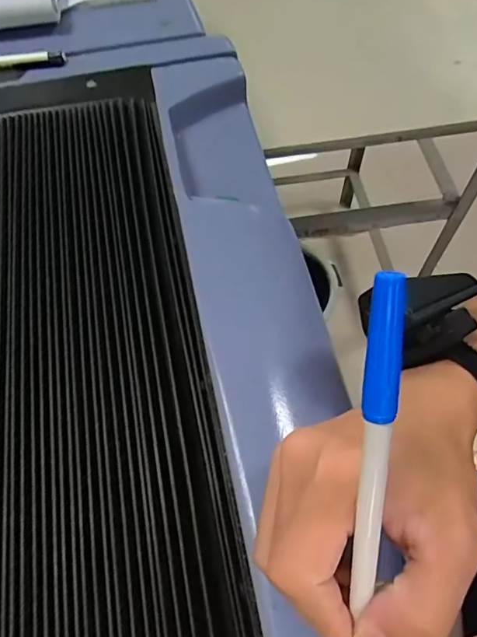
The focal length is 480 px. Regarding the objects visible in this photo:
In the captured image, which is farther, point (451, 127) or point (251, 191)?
point (451, 127)

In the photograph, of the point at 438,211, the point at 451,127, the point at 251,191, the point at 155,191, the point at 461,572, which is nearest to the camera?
the point at 461,572

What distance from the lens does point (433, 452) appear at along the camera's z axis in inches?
8.09

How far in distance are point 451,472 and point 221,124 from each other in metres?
0.33

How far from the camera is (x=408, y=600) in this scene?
171mm

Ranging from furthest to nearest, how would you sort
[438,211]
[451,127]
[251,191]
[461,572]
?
[438,211]
[451,127]
[251,191]
[461,572]

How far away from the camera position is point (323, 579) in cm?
17.0

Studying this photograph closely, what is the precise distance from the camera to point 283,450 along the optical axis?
20.6 centimetres

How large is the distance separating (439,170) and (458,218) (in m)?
0.12

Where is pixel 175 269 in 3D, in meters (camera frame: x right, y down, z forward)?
(-0.042, -0.031, 0.317)

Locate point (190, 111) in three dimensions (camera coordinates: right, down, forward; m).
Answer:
(-0.040, -0.165, 0.399)

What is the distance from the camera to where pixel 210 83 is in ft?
1.39

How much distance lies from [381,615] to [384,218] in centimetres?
80.3

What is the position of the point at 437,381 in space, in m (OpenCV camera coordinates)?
(0.099, 0.032, 0.245)

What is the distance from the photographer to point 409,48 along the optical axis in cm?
80.8

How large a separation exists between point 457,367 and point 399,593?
120mm

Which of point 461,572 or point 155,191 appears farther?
point 155,191

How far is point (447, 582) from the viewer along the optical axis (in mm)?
171

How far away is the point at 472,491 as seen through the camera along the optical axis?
20.2 cm

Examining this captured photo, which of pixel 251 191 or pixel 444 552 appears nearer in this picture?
pixel 444 552

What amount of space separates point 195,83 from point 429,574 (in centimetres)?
40.0

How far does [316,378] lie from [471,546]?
4.98 inches

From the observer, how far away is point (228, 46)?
1.399 ft
